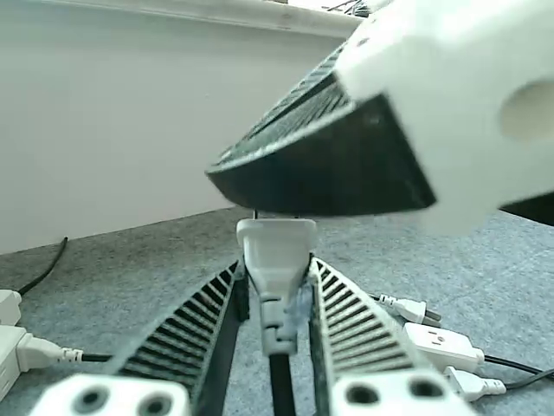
Estimate the true distance between the surface at <525, 230> and the surface at <121, 110>. Tell me briefly.
About 54.7 centimeters.
Estimate the true distance between the white plug at pixel <275, 251> and the surface at <382, 236>. Tell me briefly.
About 40.0 centimeters.
Estimate the true distance between the surface at <486, 312> and the surface at <324, 367>. Tell me briefly.
About 33.6 centimeters.
Estimate the true distance between the surface at <500, 328> and the surface at <343, 367>. Tell me briefly.
About 32.0 centimeters.
